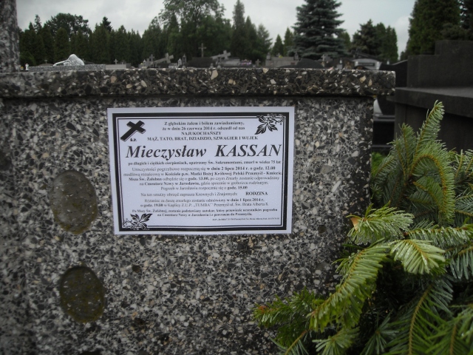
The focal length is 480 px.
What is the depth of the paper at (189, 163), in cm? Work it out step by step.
Edges: (110, 171), (292, 171)
Physical size ~ 29.8 cm
Size in the image = 292 - 110 = 182 px
Distance = focal length * physical size / size in the image = 480 * 29.8 / 182 = 78.6 cm
